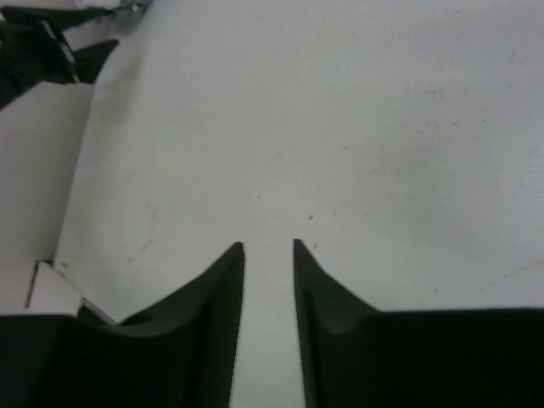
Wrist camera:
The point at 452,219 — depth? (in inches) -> 10.3 in
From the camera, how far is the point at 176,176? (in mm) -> 478 mm
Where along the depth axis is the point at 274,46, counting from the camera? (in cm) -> 40.1 cm
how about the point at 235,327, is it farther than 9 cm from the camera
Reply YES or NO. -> YES
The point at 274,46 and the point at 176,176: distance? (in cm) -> 20.3 cm
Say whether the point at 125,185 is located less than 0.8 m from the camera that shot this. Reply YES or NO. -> YES
